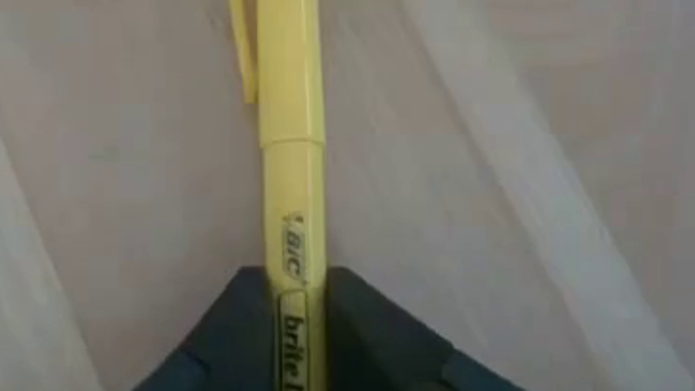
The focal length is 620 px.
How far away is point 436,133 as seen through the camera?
119mm

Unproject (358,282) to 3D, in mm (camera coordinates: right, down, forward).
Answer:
(1, 14, 98)

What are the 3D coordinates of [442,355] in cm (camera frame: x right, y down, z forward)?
(1.1, 1.9, 7.5)

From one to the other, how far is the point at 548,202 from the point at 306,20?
0.054 m

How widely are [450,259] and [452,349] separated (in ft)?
0.126

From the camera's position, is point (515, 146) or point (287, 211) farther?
point (515, 146)

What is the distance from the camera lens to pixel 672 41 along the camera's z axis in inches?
5.11

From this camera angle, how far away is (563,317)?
4.58 inches

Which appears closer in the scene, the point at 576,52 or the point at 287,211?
the point at 287,211

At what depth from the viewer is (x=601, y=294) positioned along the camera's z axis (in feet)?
0.388

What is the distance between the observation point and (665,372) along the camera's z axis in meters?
0.118

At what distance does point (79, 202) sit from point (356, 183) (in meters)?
0.049

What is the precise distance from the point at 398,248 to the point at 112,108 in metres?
0.057

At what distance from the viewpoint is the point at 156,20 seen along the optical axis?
0.113m

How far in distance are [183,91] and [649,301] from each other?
0.299 ft

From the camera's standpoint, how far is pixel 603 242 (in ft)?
0.394

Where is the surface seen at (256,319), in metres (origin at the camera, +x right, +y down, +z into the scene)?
(-0.012, 0.016, 0.082)

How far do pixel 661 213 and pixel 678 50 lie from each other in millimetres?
32

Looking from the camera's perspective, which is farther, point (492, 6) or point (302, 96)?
point (492, 6)

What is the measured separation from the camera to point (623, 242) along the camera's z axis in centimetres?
12.1

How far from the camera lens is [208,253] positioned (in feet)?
0.351
